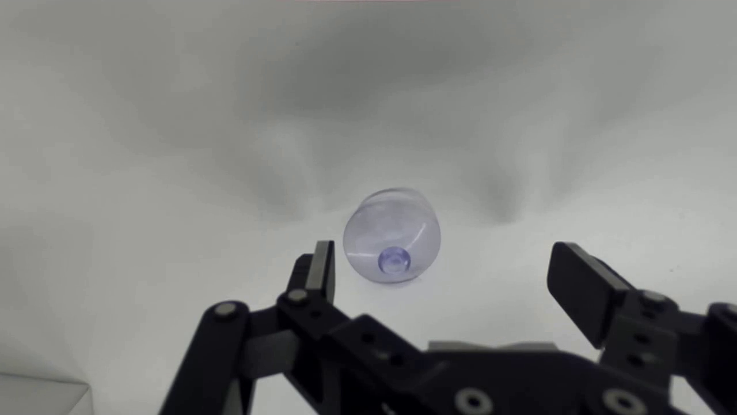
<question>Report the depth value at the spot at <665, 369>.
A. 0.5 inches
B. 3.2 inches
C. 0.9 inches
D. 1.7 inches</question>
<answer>B.</answer>
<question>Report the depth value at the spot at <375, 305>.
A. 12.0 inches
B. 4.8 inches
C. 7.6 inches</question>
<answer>C.</answer>
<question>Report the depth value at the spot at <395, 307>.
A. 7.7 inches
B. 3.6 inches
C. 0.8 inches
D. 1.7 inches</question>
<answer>A.</answer>
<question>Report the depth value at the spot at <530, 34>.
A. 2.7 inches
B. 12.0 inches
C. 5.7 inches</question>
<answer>C.</answer>
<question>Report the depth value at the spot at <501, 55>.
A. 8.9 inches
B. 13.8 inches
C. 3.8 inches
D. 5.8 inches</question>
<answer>D.</answer>
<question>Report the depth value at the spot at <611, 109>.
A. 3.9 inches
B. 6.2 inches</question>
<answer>B.</answer>
